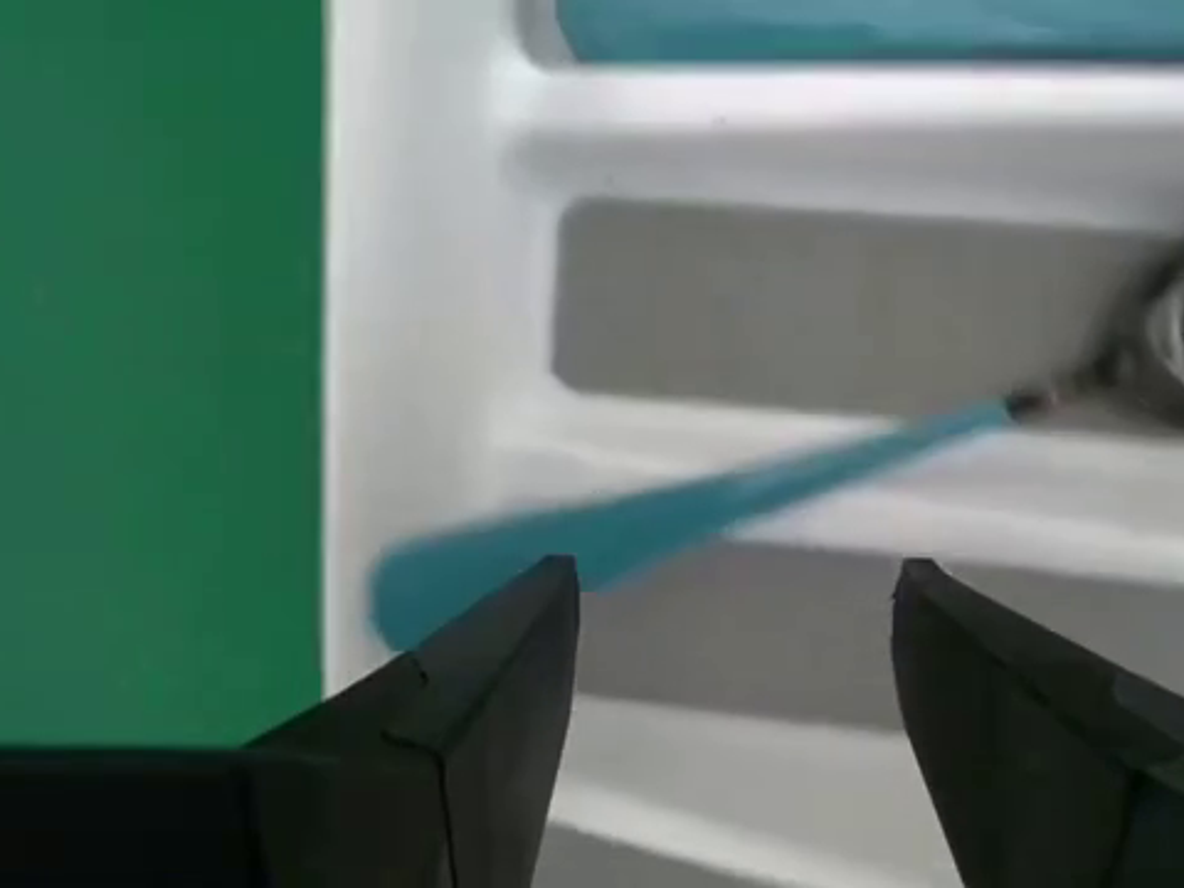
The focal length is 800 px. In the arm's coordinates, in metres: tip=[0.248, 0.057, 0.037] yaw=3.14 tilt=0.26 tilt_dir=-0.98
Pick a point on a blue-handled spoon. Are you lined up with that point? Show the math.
Blue-handled spoon: at (682, 504)
Going straight down, the gripper lands at: (746, 523)
Offset right in the picture ≈ -0.011 m
Offset up in the picture ≈ 0.004 m
Picture right, in the arm's axes = (cos(yaw), sin(yaw)) = (cos(3.14), sin(3.14)) = (-1.000, 0.002)
Picture up, in the arm's axes = (-sin(yaw), cos(yaw)) = (-0.002, -1.000)
Move = offset right * picture right + offset up * picture up = -0.011 * (-1.000, 0.002) + 0.004 * (-0.002, -1.000) = (0.011, -0.004) m
Target = tip + move = (0.248, 0.057) + (0.011, -0.004) = (0.259, 0.053) m
Length of the move = sqrt(0.011^2 + (-0.004)^2) = 0.012 m
Lined up (within 0.02 m)? 0.012 < 0.02, so yes
